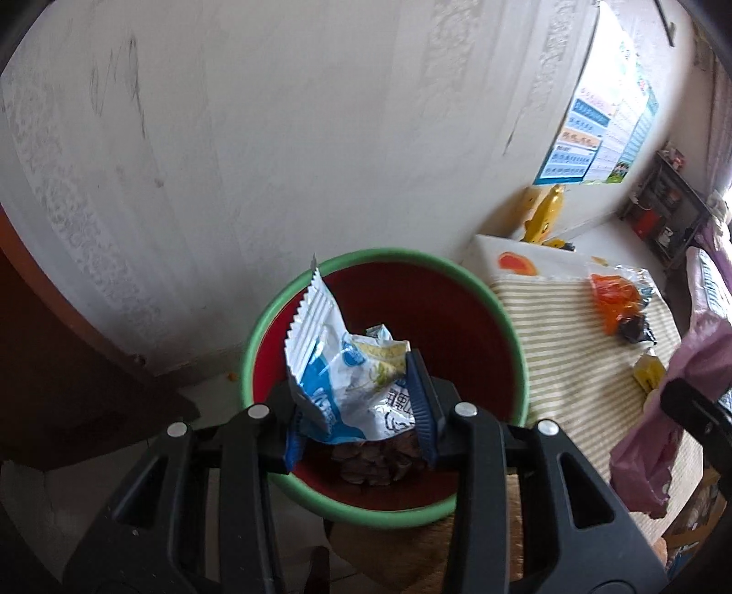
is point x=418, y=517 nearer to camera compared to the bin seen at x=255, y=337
yes

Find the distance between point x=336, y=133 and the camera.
Close to 31.8 cm.

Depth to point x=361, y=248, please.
52.5 cm.

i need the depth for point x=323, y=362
I'd say 8.3 cm.

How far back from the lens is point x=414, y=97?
The camera is 31.4 cm from point x=414, y=97.

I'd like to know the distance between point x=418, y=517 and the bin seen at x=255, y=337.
18.3 cm

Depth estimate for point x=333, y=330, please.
Roughly 8.8 cm from the viewpoint.

